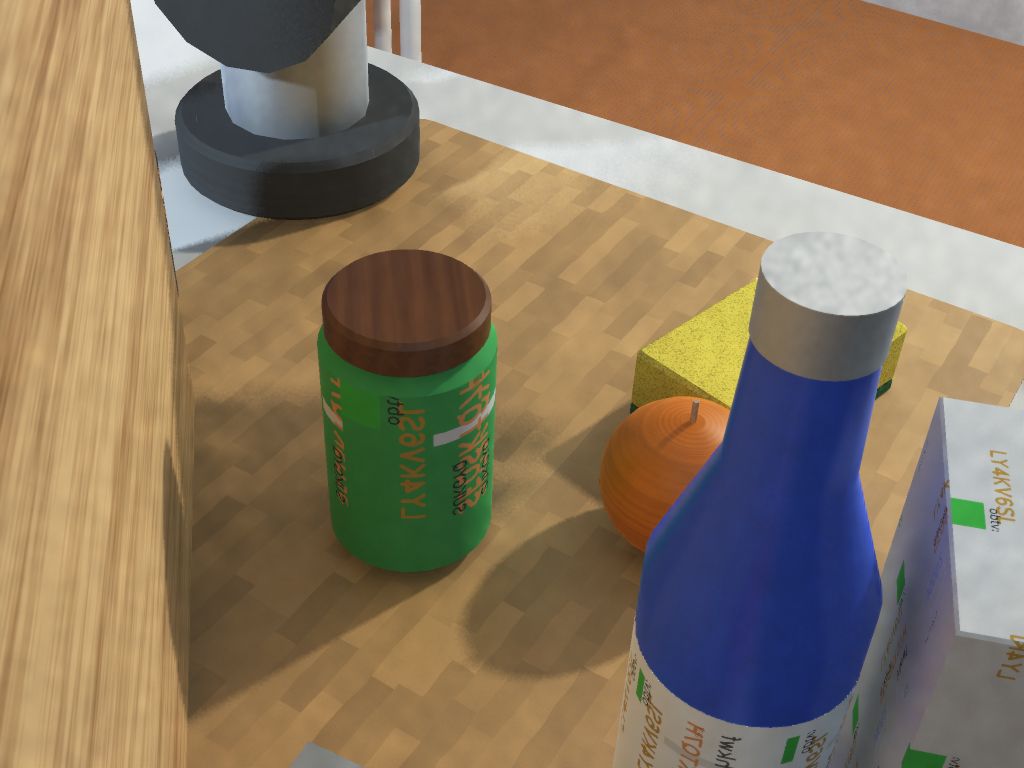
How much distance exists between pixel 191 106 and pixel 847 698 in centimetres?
51.9

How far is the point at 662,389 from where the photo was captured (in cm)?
55.6

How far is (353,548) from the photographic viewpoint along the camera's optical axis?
0.501 m

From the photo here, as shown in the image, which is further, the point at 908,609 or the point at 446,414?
the point at 446,414

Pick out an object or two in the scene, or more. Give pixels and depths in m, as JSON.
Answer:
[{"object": "bottle", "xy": [771, 533], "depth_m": 0.293}]

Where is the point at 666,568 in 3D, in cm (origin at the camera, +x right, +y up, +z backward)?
(3.8, -4.5, -31.6)

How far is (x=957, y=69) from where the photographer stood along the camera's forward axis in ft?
8.165

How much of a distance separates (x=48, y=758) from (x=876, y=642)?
23.5cm

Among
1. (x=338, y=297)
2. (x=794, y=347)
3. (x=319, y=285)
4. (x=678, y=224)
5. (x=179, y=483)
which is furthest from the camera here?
(x=678, y=224)

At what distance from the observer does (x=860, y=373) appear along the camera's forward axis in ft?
0.879

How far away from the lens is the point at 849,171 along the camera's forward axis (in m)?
2.180

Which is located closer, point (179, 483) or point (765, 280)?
point (765, 280)

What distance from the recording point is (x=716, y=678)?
12.30 inches

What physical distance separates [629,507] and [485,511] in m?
0.058

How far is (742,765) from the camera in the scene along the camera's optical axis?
1.084 feet

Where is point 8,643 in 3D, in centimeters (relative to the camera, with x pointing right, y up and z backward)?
(-8.3, -4.3, -21.3)

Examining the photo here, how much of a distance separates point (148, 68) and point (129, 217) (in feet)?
1.504

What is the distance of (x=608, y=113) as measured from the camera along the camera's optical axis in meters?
2.306
